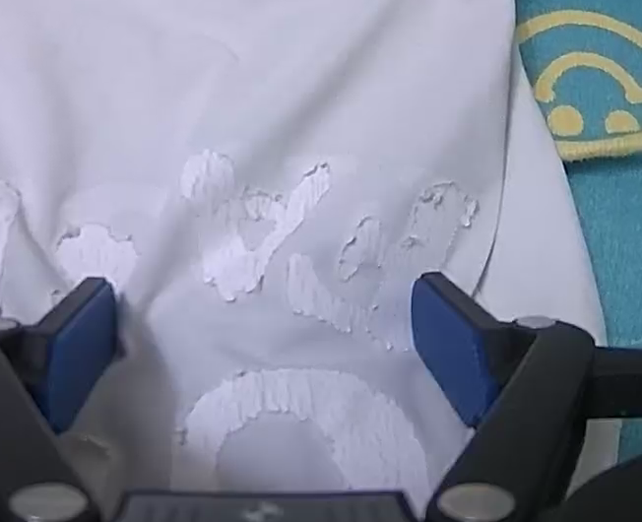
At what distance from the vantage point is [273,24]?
0.200m

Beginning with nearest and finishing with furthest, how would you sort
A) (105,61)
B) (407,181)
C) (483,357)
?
(483,357)
(407,181)
(105,61)

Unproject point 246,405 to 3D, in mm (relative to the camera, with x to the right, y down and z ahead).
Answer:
(-16, 32, 157)

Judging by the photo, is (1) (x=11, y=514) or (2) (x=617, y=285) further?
(2) (x=617, y=285)

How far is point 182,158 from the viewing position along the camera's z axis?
0.595ft

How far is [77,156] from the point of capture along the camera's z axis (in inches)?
7.28

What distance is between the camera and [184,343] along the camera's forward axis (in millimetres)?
162

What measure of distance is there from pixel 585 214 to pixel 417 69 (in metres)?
0.067

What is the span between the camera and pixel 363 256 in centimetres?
16.8

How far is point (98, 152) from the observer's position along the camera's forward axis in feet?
0.609

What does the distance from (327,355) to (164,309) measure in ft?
0.125

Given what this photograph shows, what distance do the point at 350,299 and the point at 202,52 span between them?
0.085 m

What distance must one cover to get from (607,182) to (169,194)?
5.03 inches

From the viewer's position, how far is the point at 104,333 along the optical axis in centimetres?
12.8

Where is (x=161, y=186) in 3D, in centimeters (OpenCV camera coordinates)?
(-3.9, -1.8, 17.8)

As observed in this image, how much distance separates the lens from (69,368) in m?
0.107

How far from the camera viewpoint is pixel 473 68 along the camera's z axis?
18.6cm

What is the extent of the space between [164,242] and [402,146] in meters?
0.062

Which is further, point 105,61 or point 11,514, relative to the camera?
point 105,61

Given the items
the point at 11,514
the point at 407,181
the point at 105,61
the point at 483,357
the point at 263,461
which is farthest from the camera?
the point at 105,61

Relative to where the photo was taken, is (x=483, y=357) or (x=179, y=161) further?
(x=179, y=161)

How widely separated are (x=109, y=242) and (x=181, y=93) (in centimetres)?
4.8

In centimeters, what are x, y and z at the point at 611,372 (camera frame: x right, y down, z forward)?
(3.7, 1.6, 8.9)
